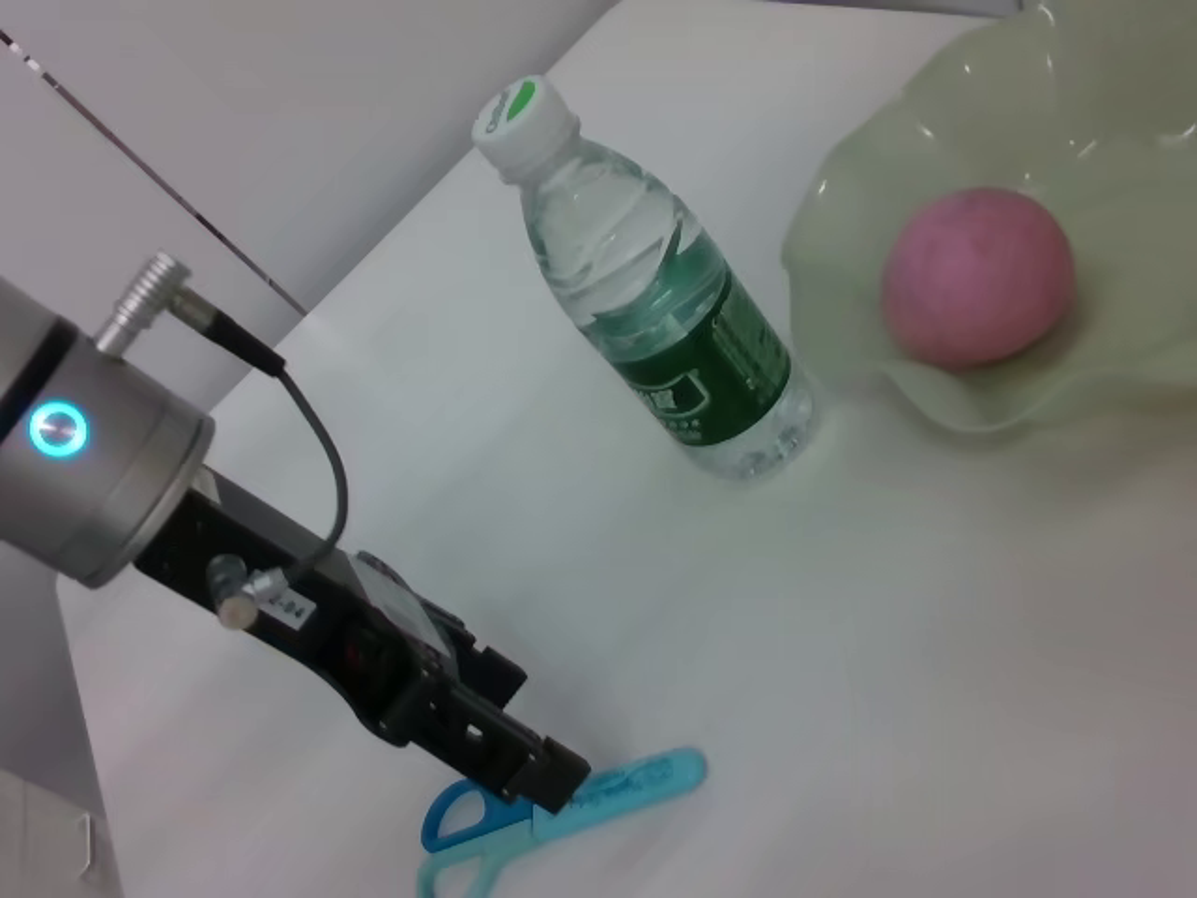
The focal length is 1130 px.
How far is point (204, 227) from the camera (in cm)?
79.5
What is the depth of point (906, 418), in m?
0.433
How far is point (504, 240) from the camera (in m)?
0.718
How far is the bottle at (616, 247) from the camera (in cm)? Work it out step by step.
True size ≈ 17.7 cm
Edges: (501, 93), (780, 464)
Apparent size = √((780 − 501)² + (464 − 93)²) = 464 px
Distance from the camera = focal length × true size ÷ apparent size = 1130 × 17.7 ÷ 464 = 43.1 cm
